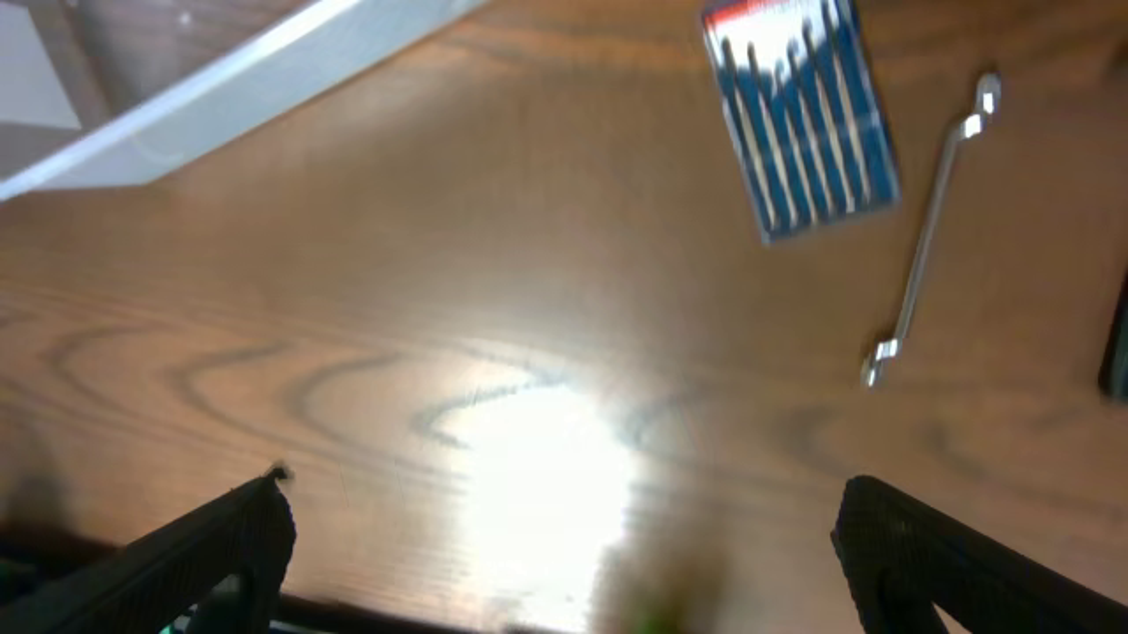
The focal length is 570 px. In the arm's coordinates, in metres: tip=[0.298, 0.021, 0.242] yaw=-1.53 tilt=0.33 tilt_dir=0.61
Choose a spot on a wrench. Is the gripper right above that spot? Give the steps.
Wrench: pixel (964, 131)
Where the gripper would land: (638, 308)
Error right in the image ≈ 0.166 m
Error up in the image ≈ 0.099 m
Image right, in the arm's axes = (cos(yaw), sin(yaw)) = (cos(-1.53), sin(-1.53)) = (0.041, -0.999)
Image up, in the arm's axes = (-sin(yaw), cos(yaw)) = (0.999, 0.041)
Move = error right × image right + error up × image up = 0.166 × (0.041, -0.999) + 0.099 × (0.999, 0.041) = (0.106, -0.162) m
New position = tip + move = (0.298, 0.021) + (0.106, -0.162) = (0.404, -0.141) m
Length of the move = √(0.106² + (-0.162)²) = 0.194 m
Lined up (within 0.02 m)? 0.194 ≥ 0.02, so no
